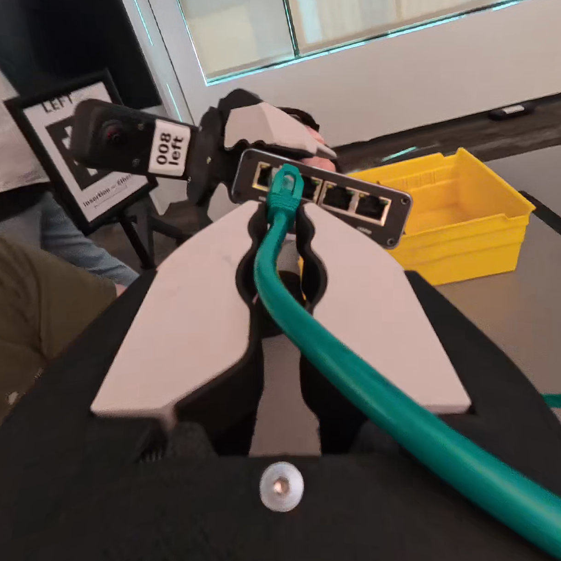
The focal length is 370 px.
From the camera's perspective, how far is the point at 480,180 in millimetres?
529

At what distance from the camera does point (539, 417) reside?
0.07 metres

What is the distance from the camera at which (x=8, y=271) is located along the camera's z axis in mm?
372

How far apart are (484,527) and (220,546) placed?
0.108 ft

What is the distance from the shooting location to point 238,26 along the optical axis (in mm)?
2403

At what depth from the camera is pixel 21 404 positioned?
6.9cm

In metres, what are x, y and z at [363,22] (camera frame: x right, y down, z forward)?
(0.594, -1.842, 2.385)

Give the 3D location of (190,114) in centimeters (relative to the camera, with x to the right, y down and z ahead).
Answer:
(-68.9, -129.8, 271.7)

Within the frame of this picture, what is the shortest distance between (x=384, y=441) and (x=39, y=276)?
426 millimetres

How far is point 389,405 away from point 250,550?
0.03 metres

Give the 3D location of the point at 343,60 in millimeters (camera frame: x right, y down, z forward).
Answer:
(455, -1603, 2475)

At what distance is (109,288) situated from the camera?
44.7 cm

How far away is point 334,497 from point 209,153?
23.6 centimetres

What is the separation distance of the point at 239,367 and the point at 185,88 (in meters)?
3.02

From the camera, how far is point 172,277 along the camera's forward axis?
94 millimetres

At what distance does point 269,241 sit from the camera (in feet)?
0.36

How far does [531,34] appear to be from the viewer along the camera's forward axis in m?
2.37
